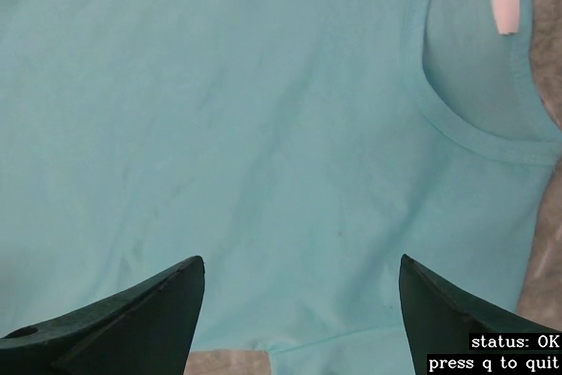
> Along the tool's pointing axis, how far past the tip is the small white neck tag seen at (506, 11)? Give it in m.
0.187
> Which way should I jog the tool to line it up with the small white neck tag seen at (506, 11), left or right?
right
